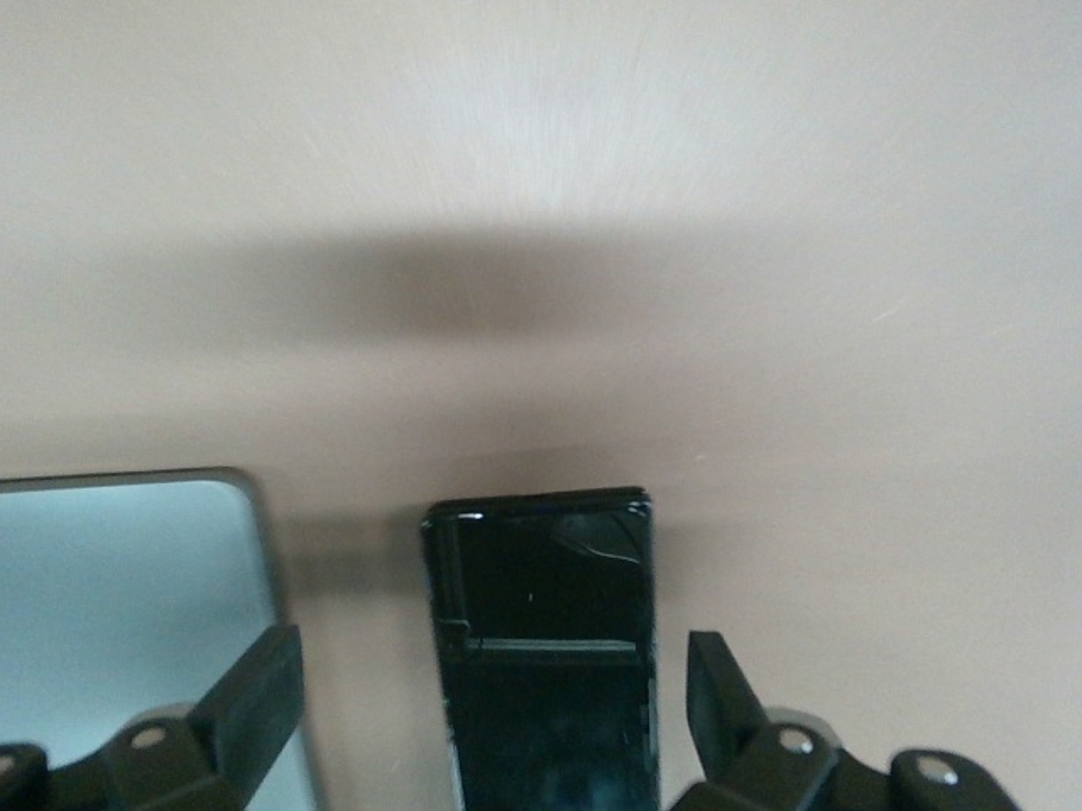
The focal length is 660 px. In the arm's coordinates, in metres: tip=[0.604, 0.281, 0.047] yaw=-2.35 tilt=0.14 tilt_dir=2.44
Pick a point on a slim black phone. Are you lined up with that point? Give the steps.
Slim black phone: at (538, 578)
Where the gripper would land: (507, 568)
Offset right in the picture ≈ 0.009 m
Offset up in the picture ≈ -0.004 m
Picture right, in the arm's axes = (cos(yaw), sin(yaw)) = (cos(-2.35), sin(-2.35)) = (-0.703, -0.711)
Picture up, in the arm's axes = (-sin(yaw), cos(yaw)) = (0.711, -0.703)
Move = offset right · picture right + offset up · picture up = 0.009 · (-0.703, -0.711) + (-0.004) · (0.711, -0.703) = (-0.009, -0.004) m
Target = tip + move = (0.604, 0.281) + (-0.009, -0.004) = (0.595, 0.277) m
Length of the move = √((-0.009)² + (-0.004)²) = 0.010 m
Lined up (within 0.02 m)? 0.010 < 0.02, so yes
